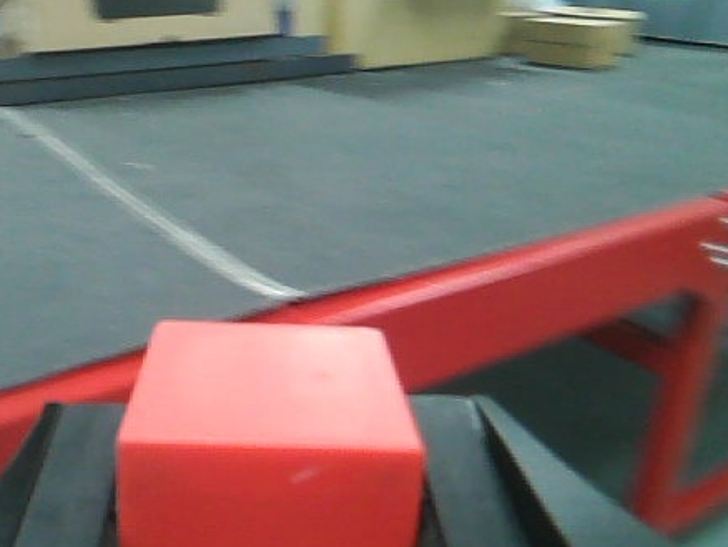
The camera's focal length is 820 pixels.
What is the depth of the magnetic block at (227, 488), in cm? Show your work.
Real span ≈ 3.3 cm
Edge pixels: (117, 488), (423, 488)
Span in the image = 423 − 117 = 306 px
Depth = focal length × real span ÷ span in the image = 820 × 3.3 ÷ 306 = 8.8 cm
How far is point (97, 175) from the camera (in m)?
1.026
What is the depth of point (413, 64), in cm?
214.3
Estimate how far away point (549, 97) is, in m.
1.719
